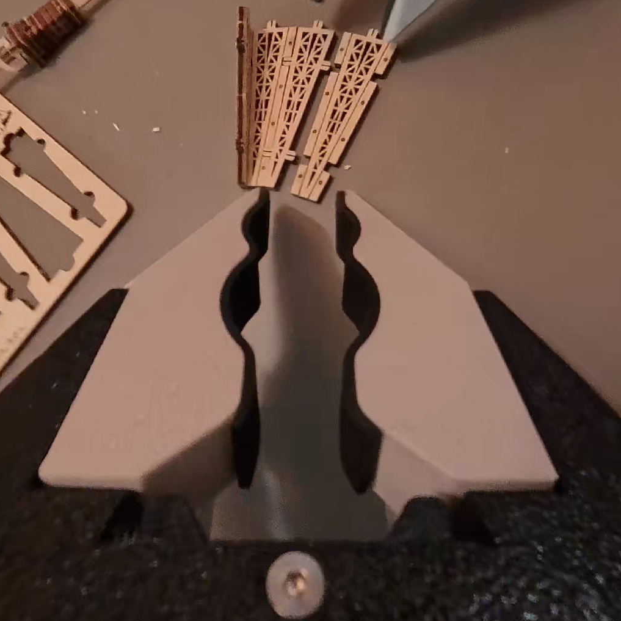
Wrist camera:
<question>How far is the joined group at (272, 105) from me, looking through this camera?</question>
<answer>The distance from the camera to the joined group at (272, 105) is 15.8 cm.</answer>
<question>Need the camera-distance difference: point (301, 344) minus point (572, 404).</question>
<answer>How much farther point (301, 344) is than point (572, 404) from the camera: 7.4 cm.</answer>
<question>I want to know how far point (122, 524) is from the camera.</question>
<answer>Point (122, 524) sits 6.4 cm from the camera.</answer>
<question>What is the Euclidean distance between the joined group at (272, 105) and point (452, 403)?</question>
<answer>Straight-line distance, the joined group at (272, 105) to point (452, 403): 12.2 cm.</answer>
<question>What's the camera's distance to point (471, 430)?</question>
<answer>The picture puts point (471, 430) at a depth of 7.3 cm.</answer>
